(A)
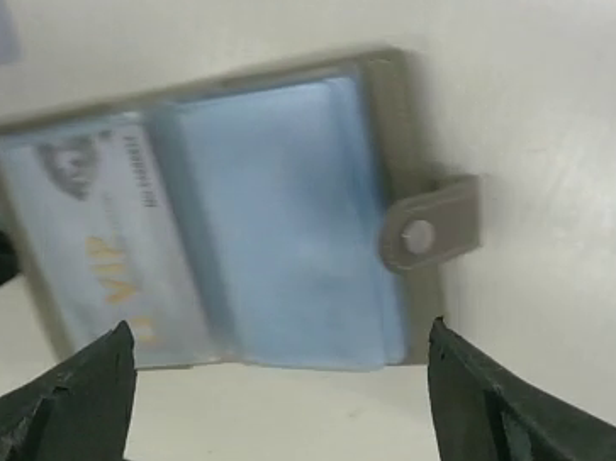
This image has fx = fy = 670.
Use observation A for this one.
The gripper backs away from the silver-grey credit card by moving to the right.
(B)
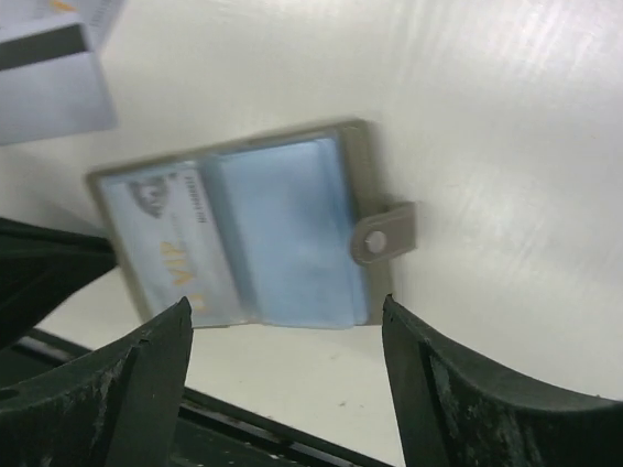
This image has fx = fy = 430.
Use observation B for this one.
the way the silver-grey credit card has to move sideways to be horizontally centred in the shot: right.
